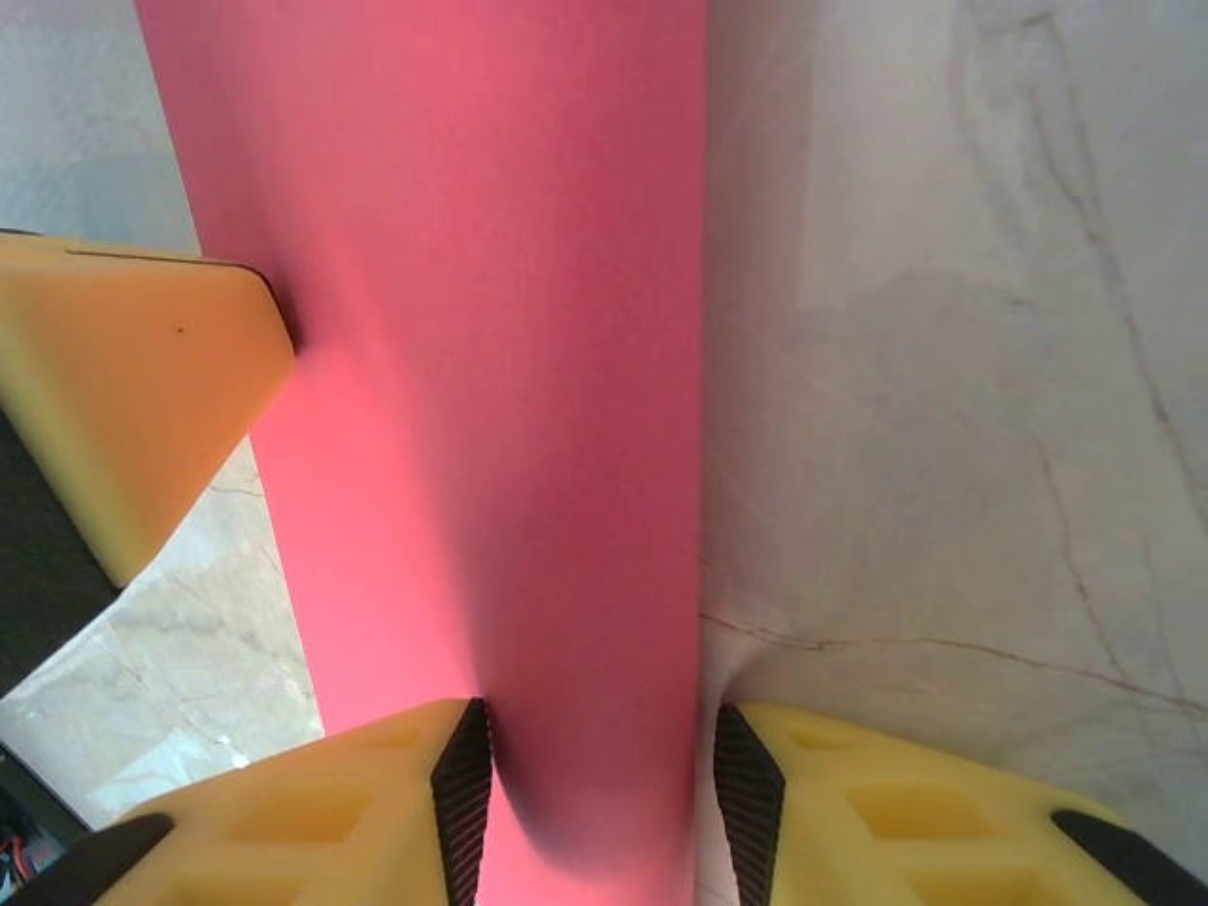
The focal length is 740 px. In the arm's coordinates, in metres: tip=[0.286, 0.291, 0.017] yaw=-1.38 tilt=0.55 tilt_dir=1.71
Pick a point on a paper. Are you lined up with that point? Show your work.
Paper: at (491, 378)
Spot straight below the gripper: (612, 728)
Error right in the image: about -0.016 m
Error up in the image: about 0.044 m
Image right, in the arm's axes = (cos(yaw), sin(yaw)) = (cos(-1.38), sin(-1.38)) = (0.190, -0.982)
Image up, in the arm's axes = (-sin(yaw), cos(yaw)) = (0.982, 0.190)
Move = error right * image right + error up * image up = -0.016 * (0.190, -0.982) + 0.044 * (0.982, 0.190) = (0.040, 0.024) m
Target = tip + move = (0.286, 0.291) + (0.040, 0.024) = (0.326, 0.315) m
Distance to move = sqrt(0.040^2 + 0.024^2) = 0.047 m
Lined up (within 0.02 m)? 0.047 >= 0.02, so no
